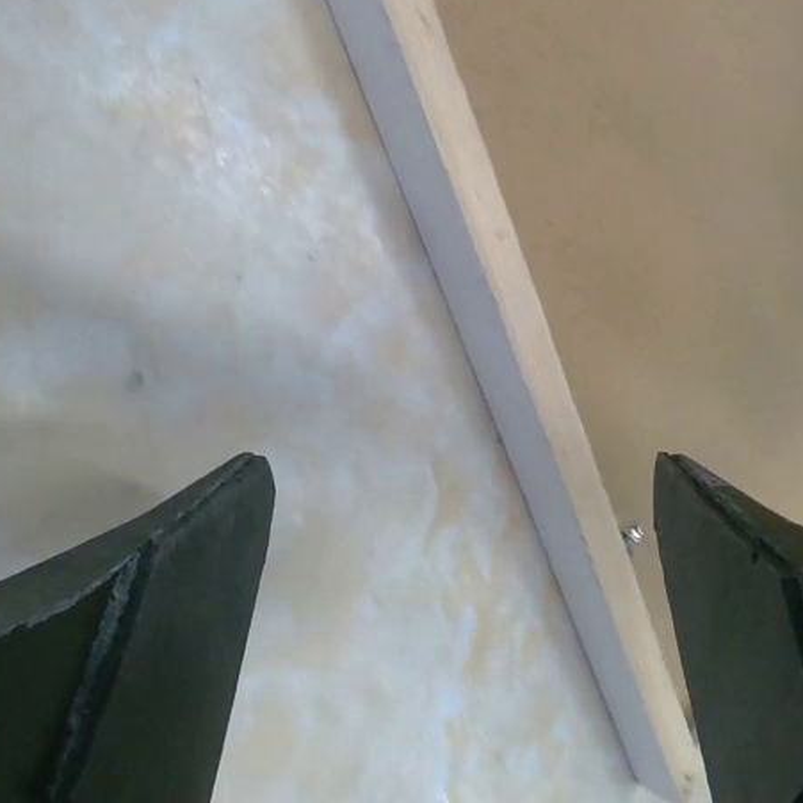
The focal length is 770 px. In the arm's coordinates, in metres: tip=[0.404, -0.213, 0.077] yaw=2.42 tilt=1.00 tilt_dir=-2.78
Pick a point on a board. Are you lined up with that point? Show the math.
Board: pixel (672, 118)
Going straight down, the gripper lands at: (329, 445)
Error right in the picture ≈ 0.129 m
Error up in the picture ≈ 0.106 m
Picture right, in the arm's axes = (cos(yaw), sin(yaw)) = (cos(2.42), sin(2.42)) = (-0.751, 0.661)
Picture up, in the arm's axes = (-sin(yaw), cos(yaw)) = (-0.661, -0.751)
Move = error right × picture right + error up × picture up = 0.129 × (-0.751, 0.661) + 0.106 × (-0.661, -0.751) = (-0.167, 0.006) m
Goal = tip + move = (0.404, -0.213) + (-0.167, 0.006) = (0.237, -0.207) m
Length of the move = √((-0.167)² + 0.006²) = 0.167 m
Lined up (within 0.02 m)? 0.167 ≥ 0.02, so no
